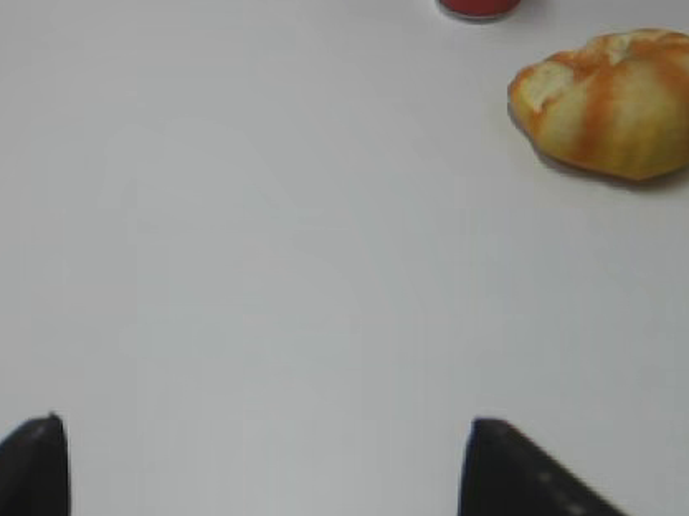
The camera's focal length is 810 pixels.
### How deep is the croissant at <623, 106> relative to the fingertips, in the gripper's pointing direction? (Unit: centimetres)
The croissant at <623, 106> lies ahead of the gripper tips, along the gripper axis, by 29.7 centimetres.

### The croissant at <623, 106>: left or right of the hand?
From the hand's current position, the croissant at <623, 106> is to the right.

